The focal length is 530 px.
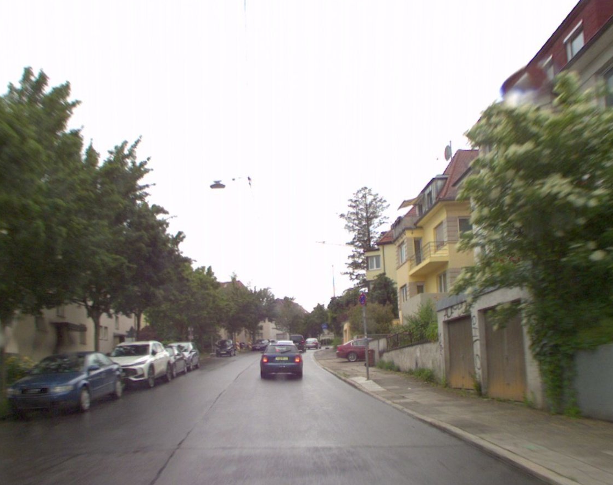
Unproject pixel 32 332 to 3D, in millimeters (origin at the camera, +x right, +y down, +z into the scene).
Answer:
(-12289, 3905, 22568)

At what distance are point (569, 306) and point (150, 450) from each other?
764 centimetres

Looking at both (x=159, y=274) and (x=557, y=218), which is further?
(x=159, y=274)

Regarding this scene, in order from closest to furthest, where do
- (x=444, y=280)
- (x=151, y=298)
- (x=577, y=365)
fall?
1. (x=577, y=365)
2. (x=151, y=298)
3. (x=444, y=280)

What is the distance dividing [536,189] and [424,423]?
4276 mm

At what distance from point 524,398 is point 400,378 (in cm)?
727

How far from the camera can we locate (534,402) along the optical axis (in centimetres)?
1063

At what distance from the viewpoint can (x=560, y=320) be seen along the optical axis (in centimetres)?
974

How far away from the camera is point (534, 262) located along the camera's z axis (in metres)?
10.5

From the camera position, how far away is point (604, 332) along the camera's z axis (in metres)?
8.86

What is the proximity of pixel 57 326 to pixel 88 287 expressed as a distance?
6672mm

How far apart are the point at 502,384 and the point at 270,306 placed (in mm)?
59404

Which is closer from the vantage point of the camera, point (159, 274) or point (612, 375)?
point (612, 375)

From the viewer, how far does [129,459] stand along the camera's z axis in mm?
6247

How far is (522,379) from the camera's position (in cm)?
1156

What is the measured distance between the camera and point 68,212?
1394cm

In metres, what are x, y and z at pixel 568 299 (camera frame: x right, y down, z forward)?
(4.67, 1.07, 9.98)

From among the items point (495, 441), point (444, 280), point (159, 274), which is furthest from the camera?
point (444, 280)

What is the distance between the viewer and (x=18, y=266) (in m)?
14.1

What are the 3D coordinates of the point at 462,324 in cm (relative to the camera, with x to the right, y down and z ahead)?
(429, 230, 1507)

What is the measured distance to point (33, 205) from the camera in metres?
10.8

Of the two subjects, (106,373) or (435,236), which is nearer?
(106,373)

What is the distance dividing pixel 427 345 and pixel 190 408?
9346 millimetres
